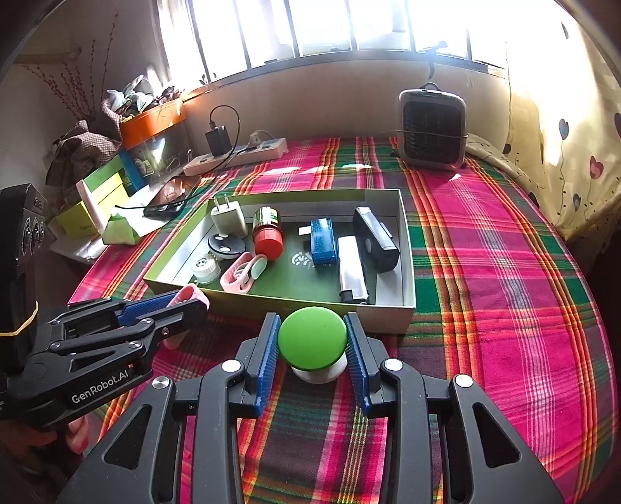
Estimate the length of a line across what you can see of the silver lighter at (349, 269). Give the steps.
Real size: about 2.0 cm
Edge pixels: (339, 270), (363, 269)
Size in the image = sqrt((363 - 339)^2 + (270 - 269)^2) = 24 px
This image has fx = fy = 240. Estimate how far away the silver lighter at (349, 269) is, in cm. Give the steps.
Depth = focal length * real size / size in the image = 240 * 2.0 / 24 = 20.0 cm
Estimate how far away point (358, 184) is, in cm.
32.7
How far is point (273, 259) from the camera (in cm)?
23.1
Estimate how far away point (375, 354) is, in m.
0.085
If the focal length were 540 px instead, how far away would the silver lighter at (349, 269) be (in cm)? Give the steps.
Depth = focal length * real size / size in the image = 540 * 2.0 / 24 = 45.0 cm
